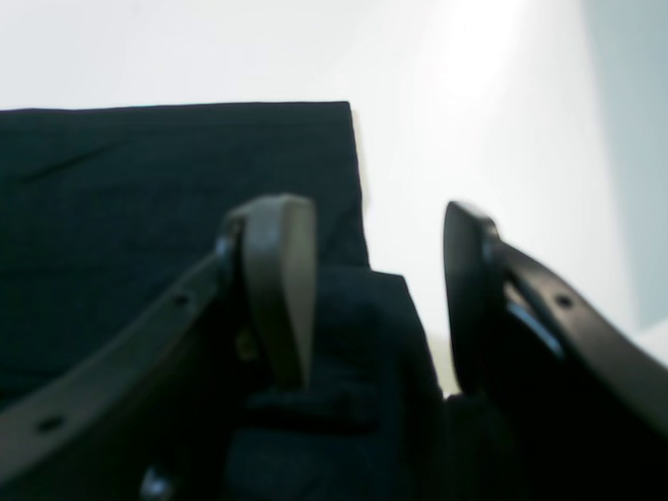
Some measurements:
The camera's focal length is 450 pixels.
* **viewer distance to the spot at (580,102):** 256 millimeters
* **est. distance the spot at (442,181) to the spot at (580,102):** 105 millimeters
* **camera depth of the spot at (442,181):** 232 millimeters
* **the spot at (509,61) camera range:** 271 millimeters
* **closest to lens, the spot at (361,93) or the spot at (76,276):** The spot at (76,276)
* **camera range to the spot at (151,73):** 267 millimeters
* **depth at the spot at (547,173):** 233 millimeters
